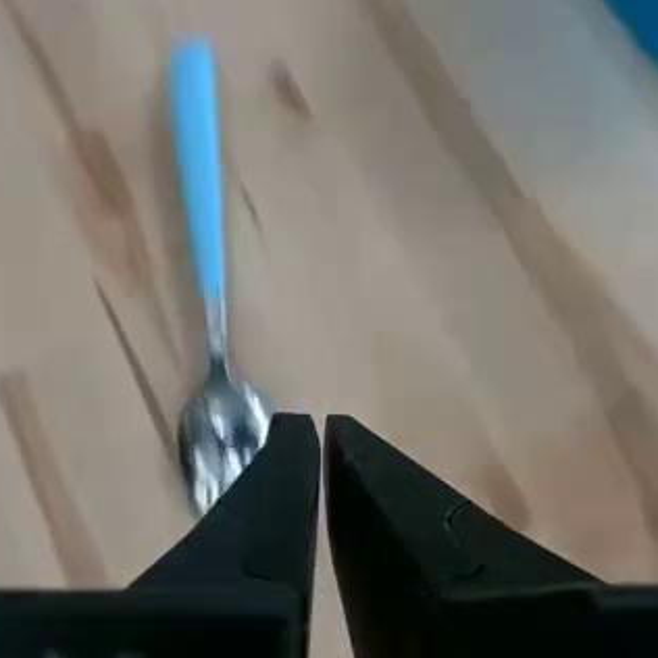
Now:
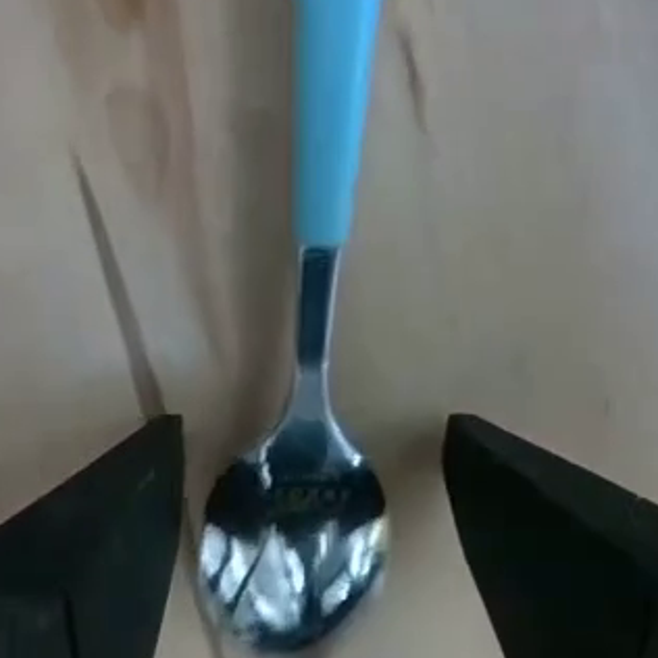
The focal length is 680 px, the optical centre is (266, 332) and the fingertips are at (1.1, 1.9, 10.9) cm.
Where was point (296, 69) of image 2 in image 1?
[190, 221]
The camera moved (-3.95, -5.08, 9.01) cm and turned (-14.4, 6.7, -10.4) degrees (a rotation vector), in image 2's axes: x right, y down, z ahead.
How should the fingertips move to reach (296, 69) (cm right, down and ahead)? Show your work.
Match in image 1: (190, 221)
Lens distortion: small
With the camera's turn undone = (190, 221) rotated by (14.4, -6.7, 10.4) degrees = (139, 9)
Parallax in x = 139 - 296 = -157 px
Pixels from centre = 139 - 266 = -127 px
Depth = (focal length · move right - pixels from centre · move ahead) / parallax = (680 · (-3.95) - (-127) · 9.01) / (-157) = (-2686 - (-1144.27)) / (-157) = -1541.73 / (-157) = 9.8 cm
Right of the camera = (x - centre x) · depth / focal length = (296 - 266) · 9.8 / 680 = 0.4 cm
Down from the camera = (y - centre y) · depth / focal length = (69 - 332) · 9.8 / 680 = -3.8 cm
From the fingertips = (right, down, depth) - fingertips = (0.4, -3.8, 9.8) - (1.1, 1.9, 10.9) = (-0.7, -5.7, -1.1) cm
Between the fingers? no
